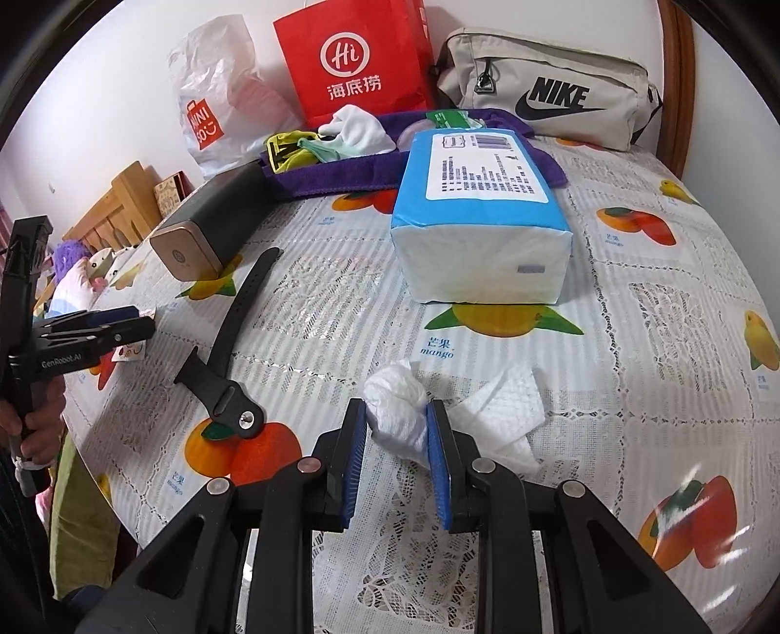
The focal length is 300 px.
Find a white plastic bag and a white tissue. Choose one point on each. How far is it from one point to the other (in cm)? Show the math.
White plastic bag: at (228, 110), depth ≈ 34.6 cm
White tissue: at (396, 399), depth ≈ 11.0 cm
Difference in the image plane ≈ 49.3 cm
Depth difference = 34.6 − 11.0 = 23.6 cm
Total distance = √(difference in the image plane² + depth difference²) = √(49.3² + 23.6²) = 54.7 cm
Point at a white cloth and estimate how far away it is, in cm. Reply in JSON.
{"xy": [505, 410], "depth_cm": 12.4}
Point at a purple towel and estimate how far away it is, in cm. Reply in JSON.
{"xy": [375, 172], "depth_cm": 25.9}
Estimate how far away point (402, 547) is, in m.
0.098
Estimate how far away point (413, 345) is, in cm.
15.8
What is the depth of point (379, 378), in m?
0.119
